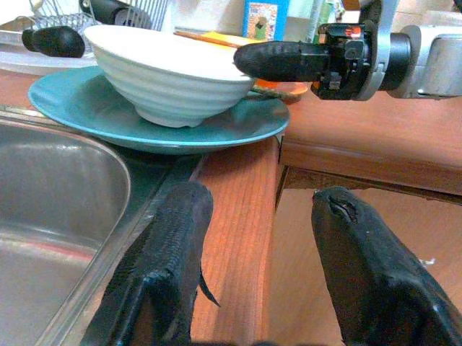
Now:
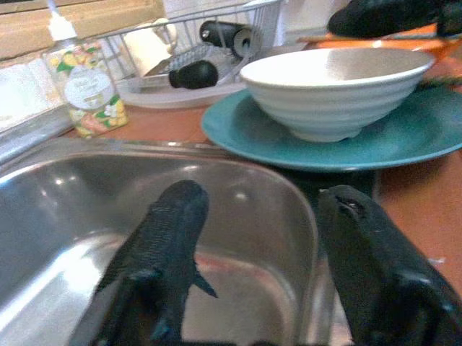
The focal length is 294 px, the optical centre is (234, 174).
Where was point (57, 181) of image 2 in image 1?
out of view
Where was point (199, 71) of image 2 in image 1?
[59, 36]
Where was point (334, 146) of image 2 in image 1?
[174, 131]
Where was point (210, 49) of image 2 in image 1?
[89, 21]
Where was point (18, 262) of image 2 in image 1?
out of view
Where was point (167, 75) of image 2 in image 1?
[21, 33]
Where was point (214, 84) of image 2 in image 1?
[79, 57]
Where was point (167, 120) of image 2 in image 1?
[12, 83]
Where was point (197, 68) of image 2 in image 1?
[57, 33]
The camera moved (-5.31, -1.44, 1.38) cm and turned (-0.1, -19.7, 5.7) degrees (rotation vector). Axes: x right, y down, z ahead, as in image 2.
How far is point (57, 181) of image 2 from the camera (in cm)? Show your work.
Match in image 1: out of view, so can't triangulate
Depth: about 36.4 cm
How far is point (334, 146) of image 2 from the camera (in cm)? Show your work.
Match in image 1: (174, 131)
Lens distortion: small
Corrected for the turn = (174, 131) rotated by (0.1, 19.7, -5.7) degrees = (272, 132)
Shift in x = 272 - 334 = -62 px
Pixels from centre = 272 - 234 = 38 px
Depth = (focal length * move right - pixels from centre * move ahead) / shift = (294 * (-5.31) - 38 * 1.38) / (-62) = (-1561.14 - 52.44) / (-62) = -1613.58 / (-62) = 26.0 cm
